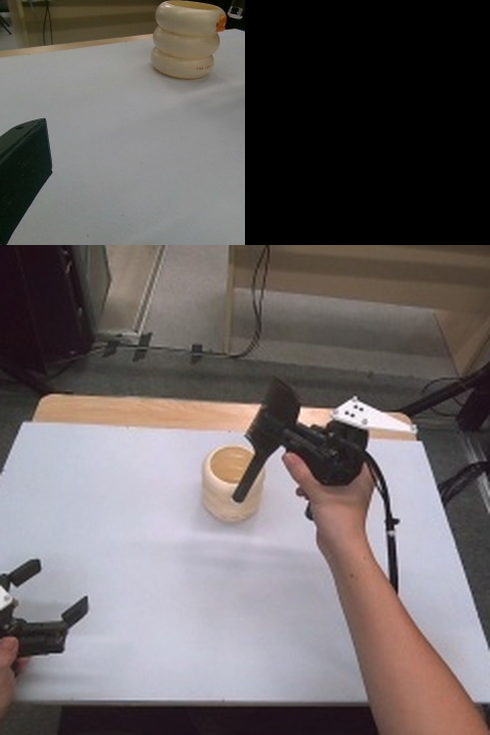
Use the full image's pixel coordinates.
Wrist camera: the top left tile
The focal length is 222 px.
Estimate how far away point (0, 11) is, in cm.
281.4
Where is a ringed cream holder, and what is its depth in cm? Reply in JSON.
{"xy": [185, 38], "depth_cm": 31.1}
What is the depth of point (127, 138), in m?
0.224
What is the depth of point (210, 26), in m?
0.297
